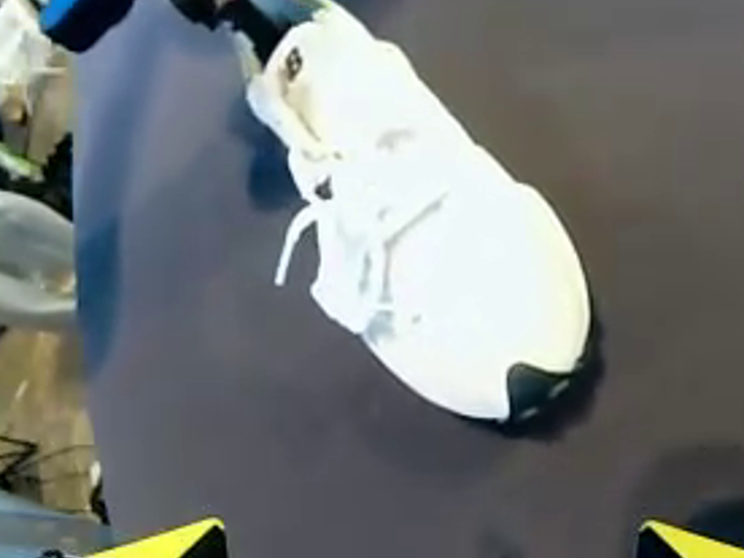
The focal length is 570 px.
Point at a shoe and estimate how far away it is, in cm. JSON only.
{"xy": [446, 262], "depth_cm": 21.9}
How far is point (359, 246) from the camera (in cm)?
22.8
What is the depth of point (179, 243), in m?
0.410
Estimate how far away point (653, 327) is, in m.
0.243
